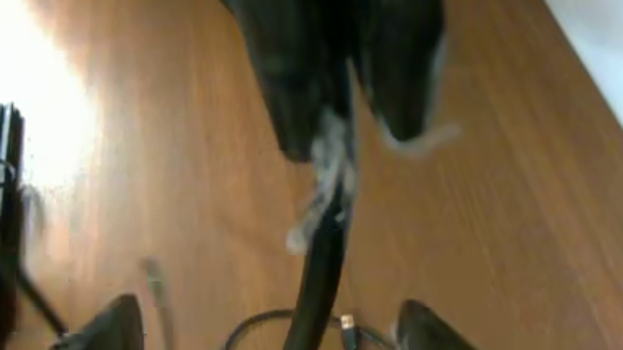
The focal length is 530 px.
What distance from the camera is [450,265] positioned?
23.16 inches

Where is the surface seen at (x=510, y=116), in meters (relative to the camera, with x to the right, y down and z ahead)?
(0.252, -0.075, 0.690)

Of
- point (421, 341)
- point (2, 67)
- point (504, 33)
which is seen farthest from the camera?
point (504, 33)

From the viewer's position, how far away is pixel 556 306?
577 millimetres

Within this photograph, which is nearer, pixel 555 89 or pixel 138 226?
pixel 138 226

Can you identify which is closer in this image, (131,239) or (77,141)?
(131,239)

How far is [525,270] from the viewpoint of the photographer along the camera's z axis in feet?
1.943

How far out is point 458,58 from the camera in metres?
0.732

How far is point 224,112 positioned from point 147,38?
16.9cm

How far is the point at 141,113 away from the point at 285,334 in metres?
0.320

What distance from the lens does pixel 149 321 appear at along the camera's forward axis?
534 mm

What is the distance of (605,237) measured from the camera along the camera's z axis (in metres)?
0.618

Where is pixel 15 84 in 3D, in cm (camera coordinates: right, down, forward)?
(-38.8, -11.8, 66.0)

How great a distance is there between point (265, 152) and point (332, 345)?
230 millimetres

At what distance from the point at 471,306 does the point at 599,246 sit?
0.553ft

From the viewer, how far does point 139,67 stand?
2.248 ft

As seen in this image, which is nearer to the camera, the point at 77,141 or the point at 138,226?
the point at 138,226

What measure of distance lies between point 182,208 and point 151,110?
0.476ft

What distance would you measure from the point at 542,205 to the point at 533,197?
0.49 inches

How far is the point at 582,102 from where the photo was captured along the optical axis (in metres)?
0.711

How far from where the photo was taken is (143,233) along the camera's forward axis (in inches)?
22.73

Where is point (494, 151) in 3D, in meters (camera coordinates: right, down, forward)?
(0.221, -0.030, 0.663)

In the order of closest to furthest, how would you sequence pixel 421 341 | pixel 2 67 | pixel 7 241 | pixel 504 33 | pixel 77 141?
1. pixel 421 341
2. pixel 7 241
3. pixel 77 141
4. pixel 2 67
5. pixel 504 33
